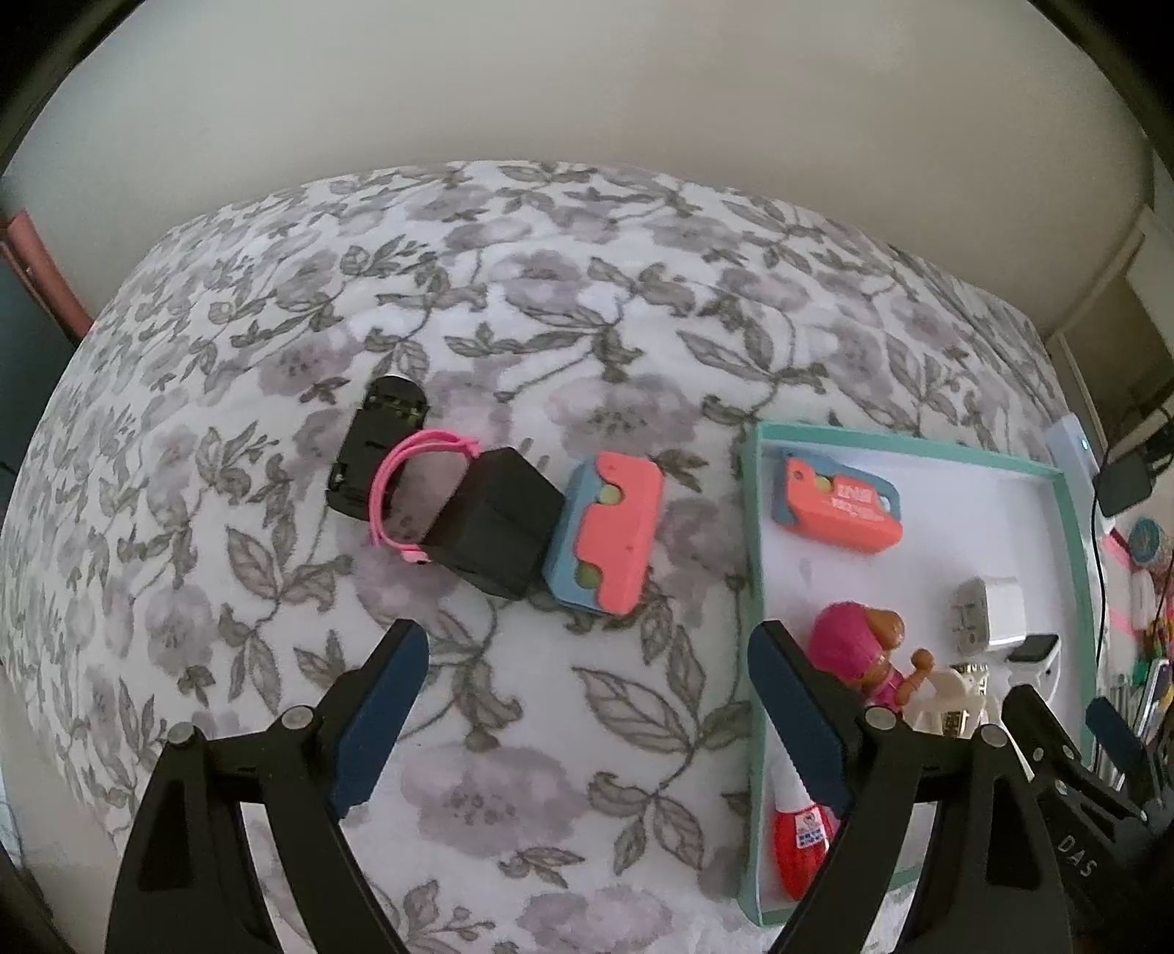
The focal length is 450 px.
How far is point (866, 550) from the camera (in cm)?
19.8
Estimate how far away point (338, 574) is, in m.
0.20
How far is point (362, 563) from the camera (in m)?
0.20
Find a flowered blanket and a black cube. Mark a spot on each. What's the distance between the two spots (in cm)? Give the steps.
Flowered blanket: pixel (560, 800), depth ≈ 16.4 cm
Black cube: pixel (491, 534), depth ≈ 17.1 cm
Gap in the image plane ≈ 11.9 cm
Depth gap = 17.1 - 16.4 = 0.7 cm
Total distance = √(gap in the image plane² + depth gap²) = √(11.9² + 0.7²) = 11.9 cm
